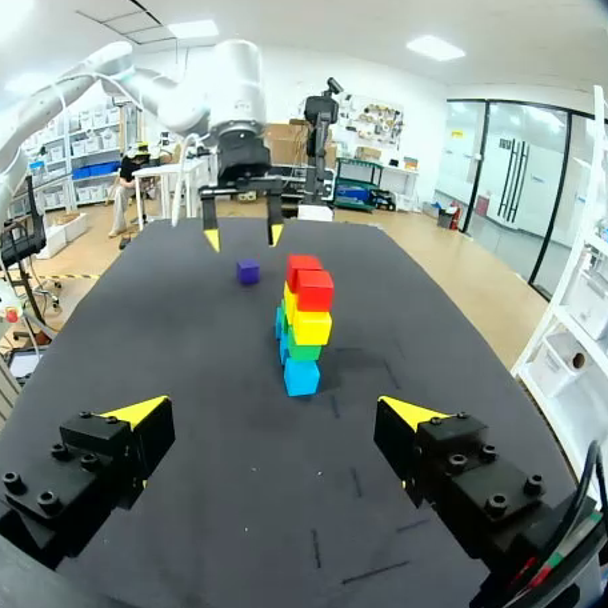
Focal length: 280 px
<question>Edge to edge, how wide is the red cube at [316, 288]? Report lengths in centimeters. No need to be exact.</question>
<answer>3</answer>
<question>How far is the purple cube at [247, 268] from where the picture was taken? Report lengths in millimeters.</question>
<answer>462</answer>
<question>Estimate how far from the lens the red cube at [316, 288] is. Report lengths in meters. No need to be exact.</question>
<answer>0.25</answer>
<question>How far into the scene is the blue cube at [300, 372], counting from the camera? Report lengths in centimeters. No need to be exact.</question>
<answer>28</answer>
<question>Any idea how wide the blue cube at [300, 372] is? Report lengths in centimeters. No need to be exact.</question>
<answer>4</answer>
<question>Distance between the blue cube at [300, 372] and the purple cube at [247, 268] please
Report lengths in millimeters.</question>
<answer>236</answer>
